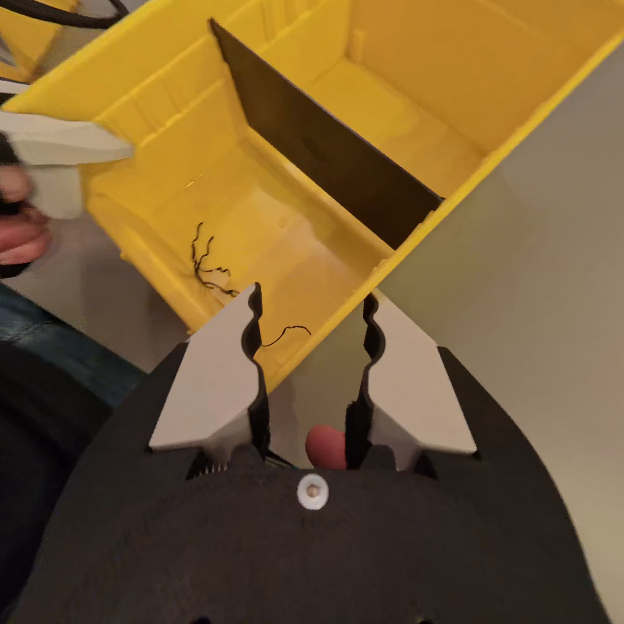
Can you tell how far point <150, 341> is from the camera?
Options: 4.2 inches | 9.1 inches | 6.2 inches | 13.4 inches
9.1 inches

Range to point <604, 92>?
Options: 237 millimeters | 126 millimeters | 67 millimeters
237 millimeters

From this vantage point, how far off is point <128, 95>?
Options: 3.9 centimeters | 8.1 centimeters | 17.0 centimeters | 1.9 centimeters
17.0 centimeters

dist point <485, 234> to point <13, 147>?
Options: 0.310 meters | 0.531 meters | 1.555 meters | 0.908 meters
0.310 meters

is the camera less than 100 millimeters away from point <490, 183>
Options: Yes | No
No

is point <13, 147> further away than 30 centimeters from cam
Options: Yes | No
No

